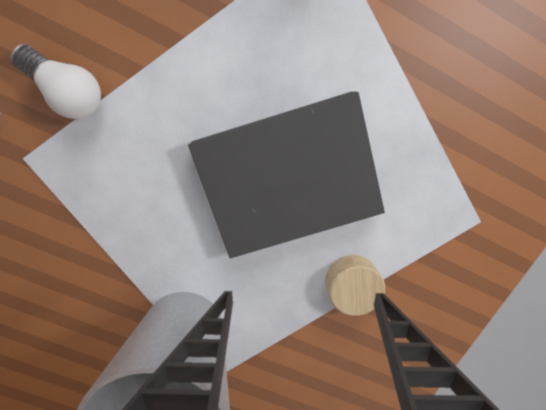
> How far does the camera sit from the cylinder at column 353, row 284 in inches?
11.5
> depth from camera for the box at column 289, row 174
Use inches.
10.4
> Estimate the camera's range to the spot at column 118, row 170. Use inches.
11.0
